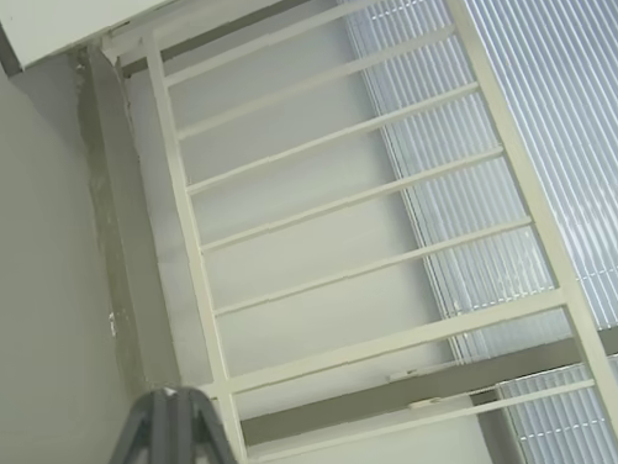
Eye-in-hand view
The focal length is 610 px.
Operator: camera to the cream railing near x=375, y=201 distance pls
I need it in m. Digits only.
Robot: 1.35
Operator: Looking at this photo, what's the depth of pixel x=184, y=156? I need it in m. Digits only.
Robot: 1.48
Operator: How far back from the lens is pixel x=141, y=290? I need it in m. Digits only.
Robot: 1.33
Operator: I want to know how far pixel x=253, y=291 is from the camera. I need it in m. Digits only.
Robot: 1.34
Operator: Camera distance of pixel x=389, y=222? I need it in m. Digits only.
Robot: 1.33
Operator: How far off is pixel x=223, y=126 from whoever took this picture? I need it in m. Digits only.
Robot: 1.49
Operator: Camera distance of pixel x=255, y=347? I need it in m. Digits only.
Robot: 1.31
